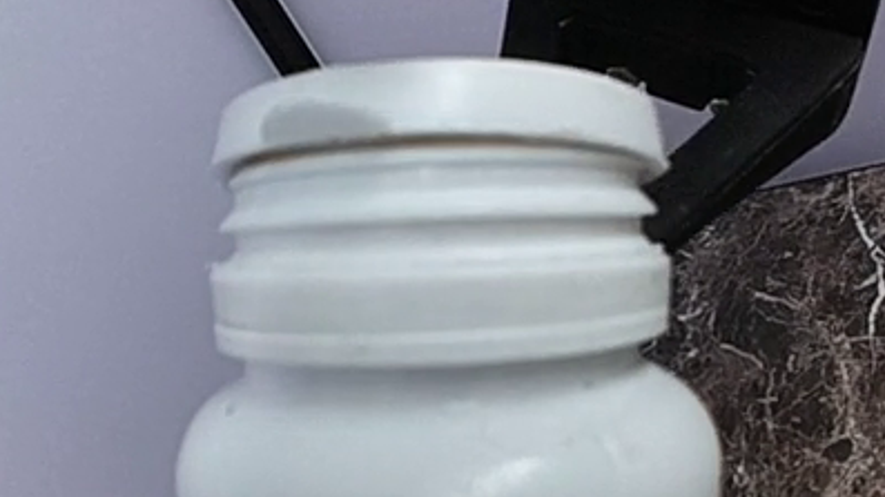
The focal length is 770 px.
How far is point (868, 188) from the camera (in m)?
0.520
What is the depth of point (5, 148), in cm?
52.1
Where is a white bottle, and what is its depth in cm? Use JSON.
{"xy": [449, 491], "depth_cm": 4.9}
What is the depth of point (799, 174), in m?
0.635
